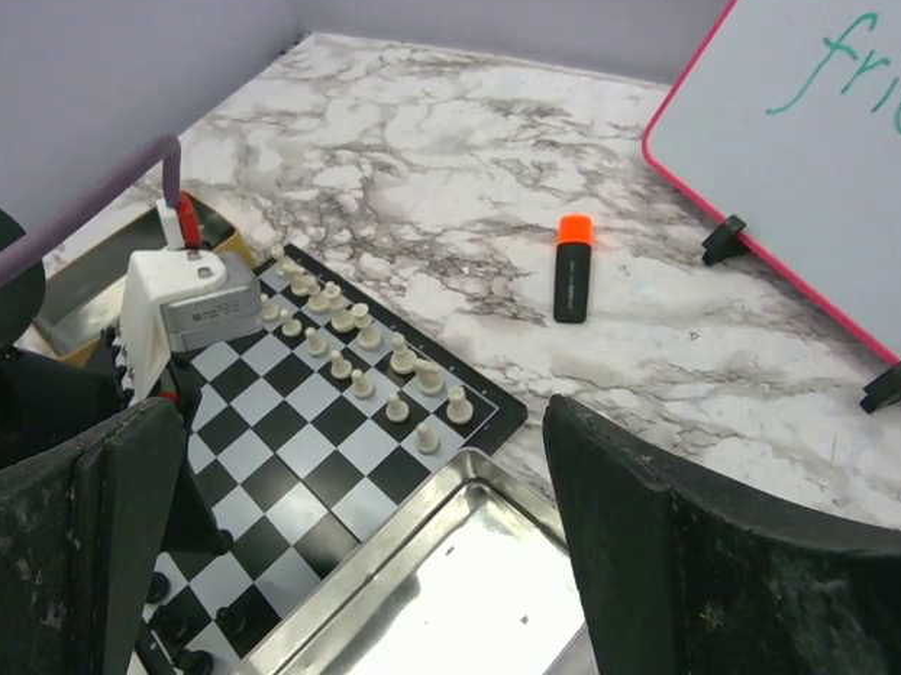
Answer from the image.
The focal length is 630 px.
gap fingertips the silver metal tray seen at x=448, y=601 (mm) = 264
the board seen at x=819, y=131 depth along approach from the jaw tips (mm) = 294
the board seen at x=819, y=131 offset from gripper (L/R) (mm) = 303 right
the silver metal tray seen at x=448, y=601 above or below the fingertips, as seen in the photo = below
